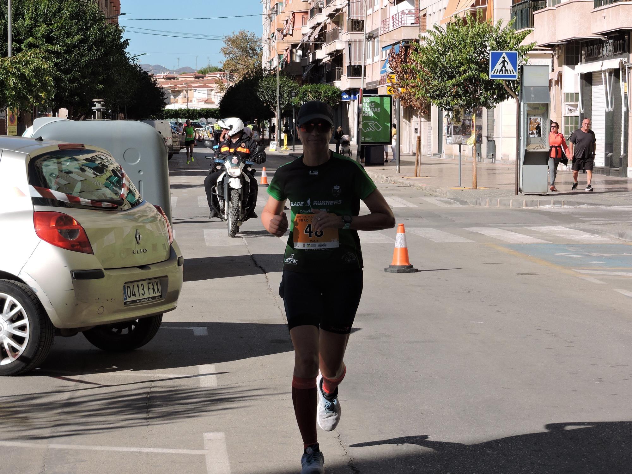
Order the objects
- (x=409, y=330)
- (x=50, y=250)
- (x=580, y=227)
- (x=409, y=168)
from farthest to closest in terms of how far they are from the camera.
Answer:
1. (x=409, y=168)
2. (x=580, y=227)
3. (x=409, y=330)
4. (x=50, y=250)

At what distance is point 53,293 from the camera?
612 cm

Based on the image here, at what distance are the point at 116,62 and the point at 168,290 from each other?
39555mm

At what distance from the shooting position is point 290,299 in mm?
4539

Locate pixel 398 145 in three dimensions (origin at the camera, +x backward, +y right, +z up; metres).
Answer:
(-33.09, 2.85, 3.16)

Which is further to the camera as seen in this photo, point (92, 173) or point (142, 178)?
point (142, 178)

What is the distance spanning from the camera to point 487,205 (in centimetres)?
2155

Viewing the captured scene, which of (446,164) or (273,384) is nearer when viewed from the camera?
(273,384)

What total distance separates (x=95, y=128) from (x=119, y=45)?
37715 millimetres

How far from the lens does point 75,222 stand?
247 inches

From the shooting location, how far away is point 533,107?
75.4 feet

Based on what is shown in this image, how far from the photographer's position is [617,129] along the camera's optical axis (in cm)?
3038

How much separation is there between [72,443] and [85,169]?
7.92 feet

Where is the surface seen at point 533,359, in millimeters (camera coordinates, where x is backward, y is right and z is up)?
(-6887, 1563, -879)

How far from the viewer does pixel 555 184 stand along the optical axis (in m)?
26.4

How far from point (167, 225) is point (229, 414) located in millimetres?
2244

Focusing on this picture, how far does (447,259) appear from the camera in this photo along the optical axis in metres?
12.7

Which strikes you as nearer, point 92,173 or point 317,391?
point 317,391

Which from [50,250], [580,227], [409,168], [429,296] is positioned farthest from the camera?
[409,168]

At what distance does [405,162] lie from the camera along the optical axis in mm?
42938

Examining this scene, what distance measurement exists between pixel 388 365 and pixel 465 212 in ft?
44.1

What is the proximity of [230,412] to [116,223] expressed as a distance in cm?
175

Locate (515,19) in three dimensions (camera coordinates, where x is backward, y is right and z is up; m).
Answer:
(-34.97, 7.28, 7.95)
